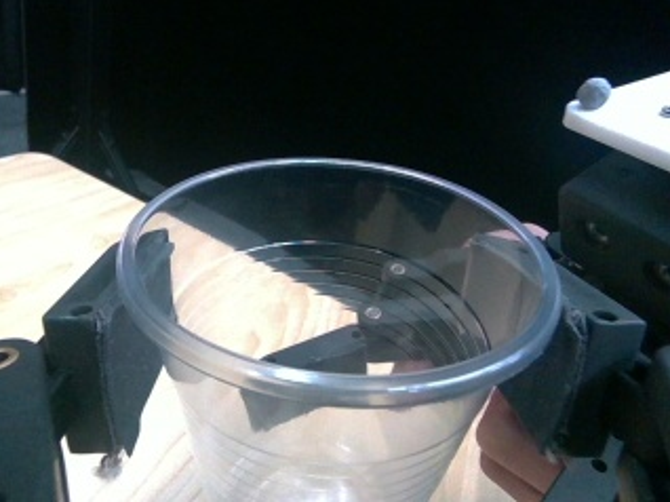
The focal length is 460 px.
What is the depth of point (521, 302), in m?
0.085
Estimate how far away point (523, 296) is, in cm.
8.5
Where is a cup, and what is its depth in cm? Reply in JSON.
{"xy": [359, 302], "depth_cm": 14.4}
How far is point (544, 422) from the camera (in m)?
0.084
